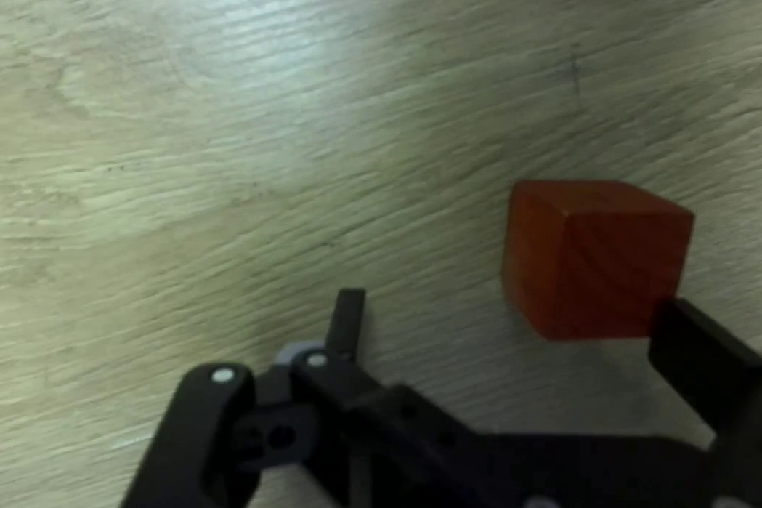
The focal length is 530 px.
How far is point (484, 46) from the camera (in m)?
0.168
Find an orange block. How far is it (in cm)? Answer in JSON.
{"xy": [598, 237], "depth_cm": 14.4}
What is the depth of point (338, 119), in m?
0.166
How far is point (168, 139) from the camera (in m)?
0.161
